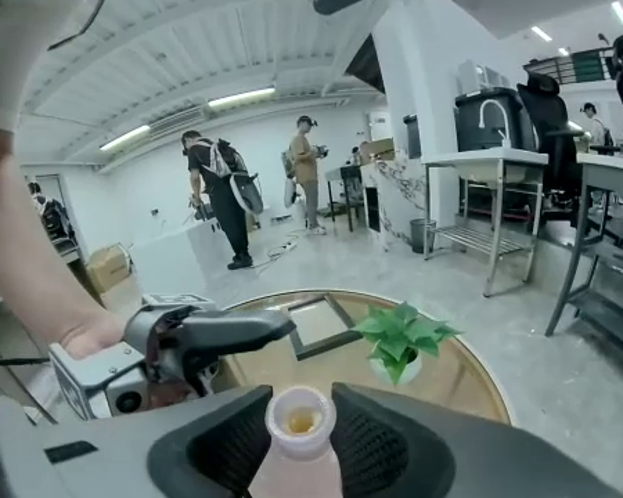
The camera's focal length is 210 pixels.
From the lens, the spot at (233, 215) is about 1.99 m away.
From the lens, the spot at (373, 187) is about 2.10 m away.
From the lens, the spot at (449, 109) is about 1.43 m away.
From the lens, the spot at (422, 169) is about 1.72 m away.
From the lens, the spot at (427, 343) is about 0.18 m away.
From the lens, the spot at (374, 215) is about 2.16 m away.
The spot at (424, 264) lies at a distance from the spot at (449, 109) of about 1.29 m.
